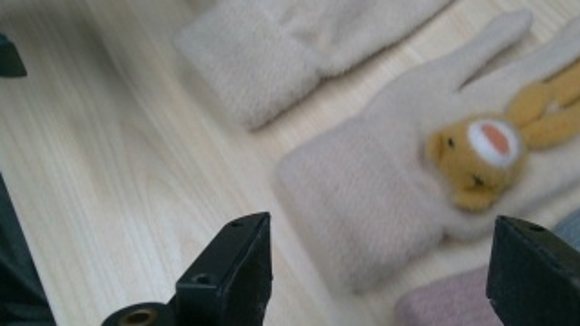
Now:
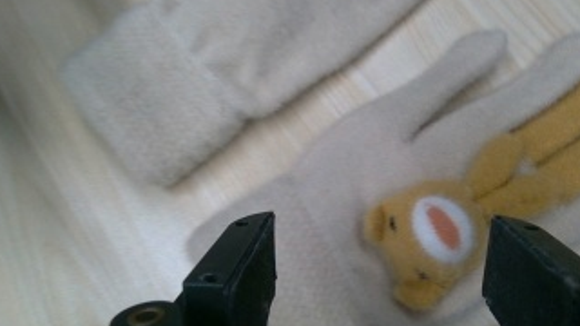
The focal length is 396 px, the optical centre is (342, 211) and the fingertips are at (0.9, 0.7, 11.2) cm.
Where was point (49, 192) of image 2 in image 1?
[152, 137]
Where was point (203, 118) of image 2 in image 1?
[289, 72]
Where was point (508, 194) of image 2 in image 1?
[542, 125]
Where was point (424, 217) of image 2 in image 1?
[479, 131]
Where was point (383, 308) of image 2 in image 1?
[444, 212]
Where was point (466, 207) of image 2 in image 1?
[512, 127]
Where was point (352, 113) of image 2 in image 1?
[408, 72]
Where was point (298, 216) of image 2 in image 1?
[369, 143]
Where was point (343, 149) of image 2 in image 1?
[403, 96]
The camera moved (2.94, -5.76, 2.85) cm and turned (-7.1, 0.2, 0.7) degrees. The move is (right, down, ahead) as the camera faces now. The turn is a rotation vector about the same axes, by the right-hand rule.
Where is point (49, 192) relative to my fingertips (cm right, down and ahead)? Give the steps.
Same point in image 1: (152, 137)
Lens distortion: small
Without the rotation = (152, 137) rotated by (7.1, -0.2, -0.7) degrees = (143, 87)
Parallax in y = 87 - 192 = -105 px
Pixels from centre = 87 - 211 = -124 px
Depth = (focal length * move down - pixels from centre * move ahead) / parallax = (396 * (-5.76) - (-124) * 2.85) / (-105) = (-2280.96 - (-353.4)) / (-105) = -1927.56 / (-105) = 18.4 cm
Right of the camera = (x - centre x) * depth / focal length = (49 - 342) * 18.4 / 396 = -13.6 cm
Down from the camera = (y - centre y) * depth / focal length = (192 - 211) * 18.4 / 396 = -0.9 cm
From the fingertips = (right, down, depth) - fingertips = (-13.6, -0.9, 18.4) - (0.9, 0.7, 11.2) = (-14.5, -1.6, 7.2) cm
If I closed now, would that point be between the fingertips? no
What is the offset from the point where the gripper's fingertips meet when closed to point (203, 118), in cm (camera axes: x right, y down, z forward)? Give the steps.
Same point in image 1: (289, 72)
Lens distortion: small
Without the rotation = (289, 72) rotated by (7.1, -0.2, -0.7) degrees = (283, 15)
Parallax in y = 15 - 118 = -103 px
Pixels from centre = 15 - 211 = -196 px
Depth = (focal length * move down - pixels from centre * move ahead) / parallax = (396 * (-5.76) - (-196) * 2.85) / (-103) = (-2280.96 - (-558.6)) / (-103) = -1722.36 / (-103) = 16.7 cm
Right of the camera = (x - centre x) * depth / focal length = (203 - 342) * 16.7 / 396 = -5.9 cm
Down from the camera = (y - centre y) * depth / focal length = (118 - 211) * 16.7 / 396 = -3.9 cm
From the fingertips = (right, down, depth) - fingertips = (-5.9, -3.9, 16.7) - (0.9, 0.7, 11.2) = (-6.8, -4.6, 5.5) cm
If I closed now, would that point be between the fingertips? no
